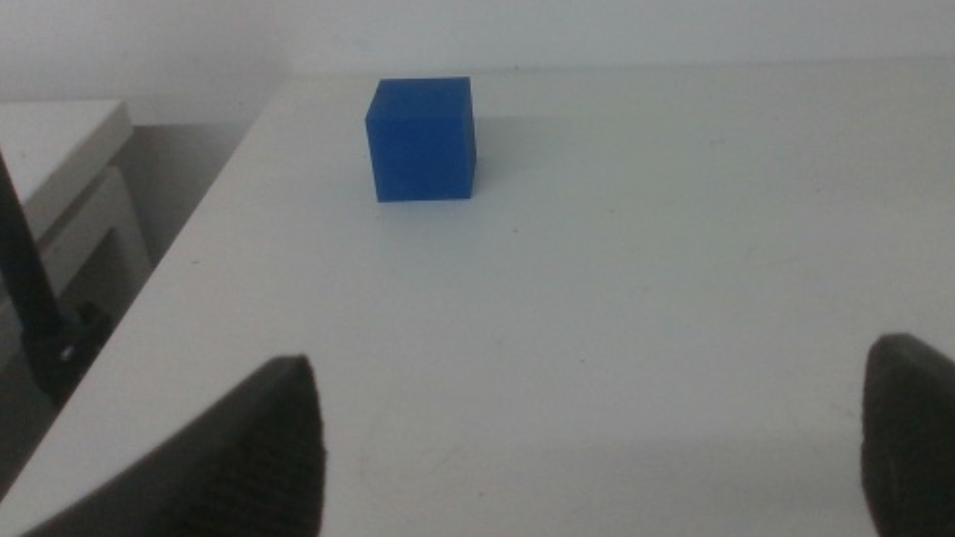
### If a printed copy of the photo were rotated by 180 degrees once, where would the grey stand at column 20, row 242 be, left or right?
right

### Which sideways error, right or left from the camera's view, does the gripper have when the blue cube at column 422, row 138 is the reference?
right

